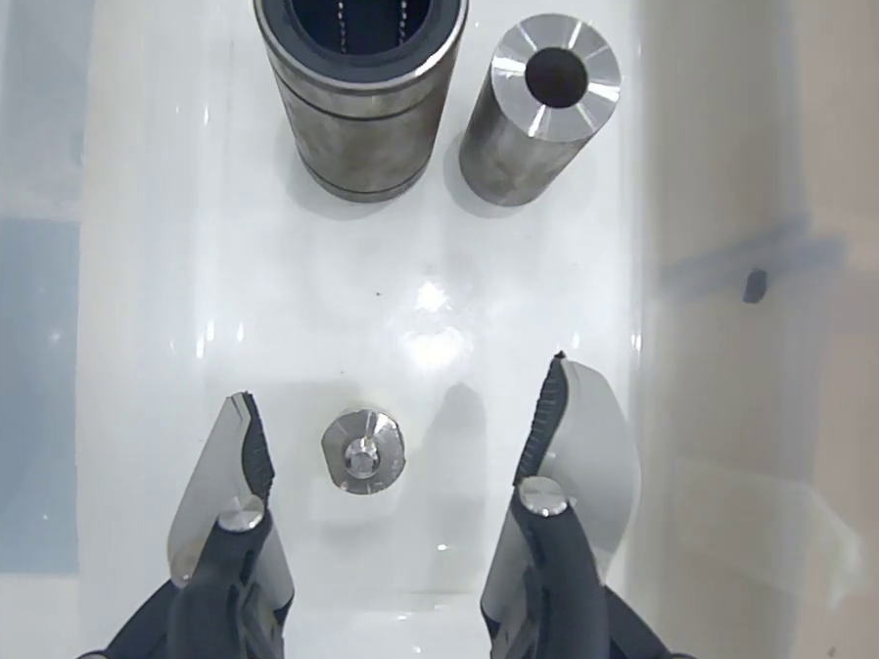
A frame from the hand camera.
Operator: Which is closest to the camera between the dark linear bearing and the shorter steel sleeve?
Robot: the dark linear bearing
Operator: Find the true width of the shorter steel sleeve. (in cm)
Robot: 3.6cm
